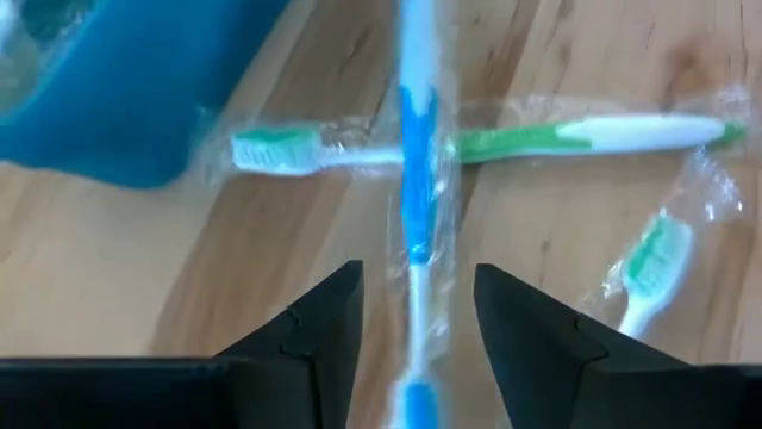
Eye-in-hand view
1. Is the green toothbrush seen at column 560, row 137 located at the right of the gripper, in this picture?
Yep.
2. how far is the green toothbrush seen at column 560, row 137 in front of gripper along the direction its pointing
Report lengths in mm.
46 mm.
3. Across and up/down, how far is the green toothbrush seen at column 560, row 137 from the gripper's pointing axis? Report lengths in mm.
55 mm right / 35 mm up.
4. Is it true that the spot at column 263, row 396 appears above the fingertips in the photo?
Nope.
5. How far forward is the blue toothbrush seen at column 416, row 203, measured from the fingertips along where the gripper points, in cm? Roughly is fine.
3 cm.
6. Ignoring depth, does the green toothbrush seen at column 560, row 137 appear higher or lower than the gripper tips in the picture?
Higher.
